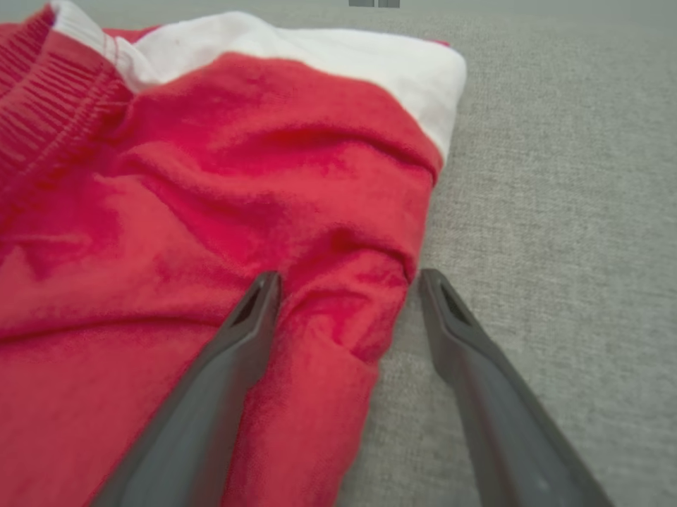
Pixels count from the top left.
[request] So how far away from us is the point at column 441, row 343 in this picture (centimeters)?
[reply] 8.7
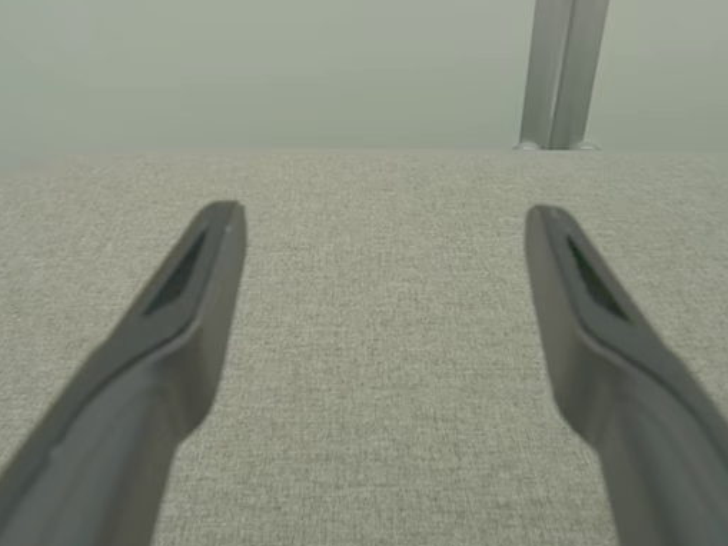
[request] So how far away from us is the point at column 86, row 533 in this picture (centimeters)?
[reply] 6.4
